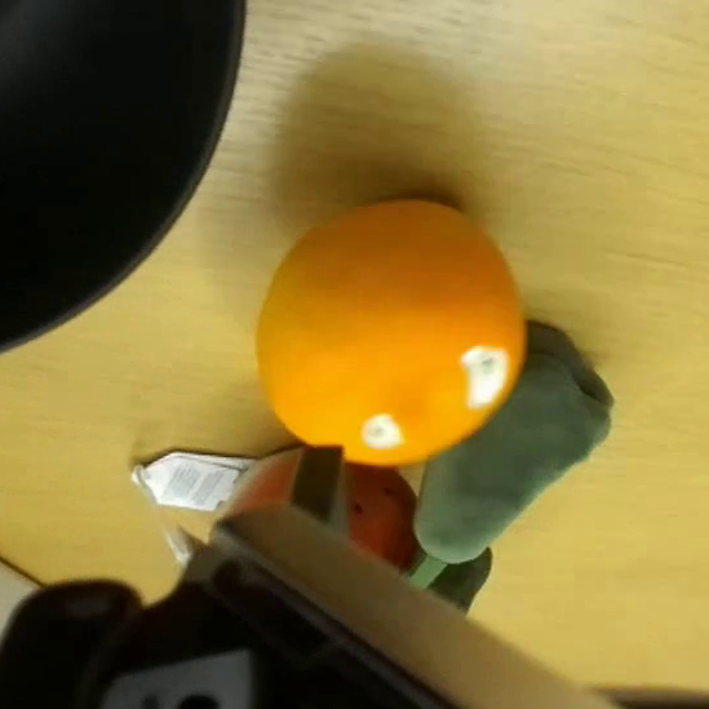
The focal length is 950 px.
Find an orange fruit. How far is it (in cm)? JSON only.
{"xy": [394, 313], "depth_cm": 23.2}
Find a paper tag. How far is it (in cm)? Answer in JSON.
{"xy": [187, 481], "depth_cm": 37.9}
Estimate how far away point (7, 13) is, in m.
0.217
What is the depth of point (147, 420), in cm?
35.7
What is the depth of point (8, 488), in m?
0.385
